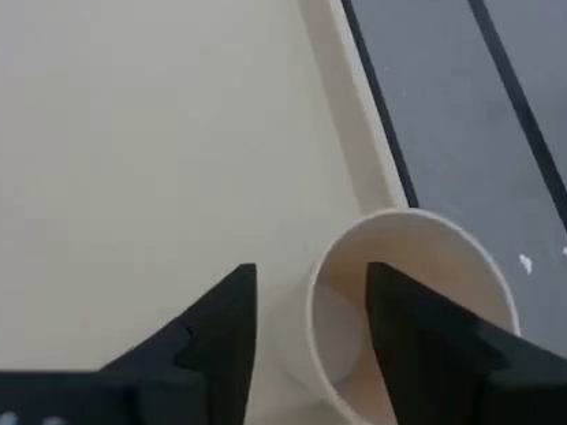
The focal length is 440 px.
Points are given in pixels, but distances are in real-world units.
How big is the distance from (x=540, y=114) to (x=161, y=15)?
0.995 ft

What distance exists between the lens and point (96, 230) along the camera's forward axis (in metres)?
0.220

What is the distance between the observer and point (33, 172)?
0.221 meters

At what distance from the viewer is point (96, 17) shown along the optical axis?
0.255m

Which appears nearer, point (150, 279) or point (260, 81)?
point (150, 279)

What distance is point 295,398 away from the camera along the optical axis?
22.1 cm

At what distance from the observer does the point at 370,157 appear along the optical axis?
251 mm

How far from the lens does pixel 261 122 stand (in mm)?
259

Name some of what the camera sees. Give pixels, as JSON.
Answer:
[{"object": "tan cup", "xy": [451, 265]}]

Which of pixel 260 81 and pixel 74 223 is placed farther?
pixel 260 81

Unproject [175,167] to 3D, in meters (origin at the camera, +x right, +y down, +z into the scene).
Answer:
(-0.059, -0.025, 0.238)

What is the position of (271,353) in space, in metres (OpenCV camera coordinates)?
(-0.007, 0.071, 0.225)

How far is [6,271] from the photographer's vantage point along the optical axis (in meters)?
0.206

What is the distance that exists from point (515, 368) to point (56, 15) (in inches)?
11.23

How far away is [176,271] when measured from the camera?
0.729 feet

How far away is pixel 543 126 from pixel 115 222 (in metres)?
0.333

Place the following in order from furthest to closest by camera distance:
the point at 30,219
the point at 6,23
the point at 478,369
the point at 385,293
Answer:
the point at 6,23 > the point at 30,219 > the point at 385,293 > the point at 478,369

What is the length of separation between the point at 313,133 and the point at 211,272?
0.104m
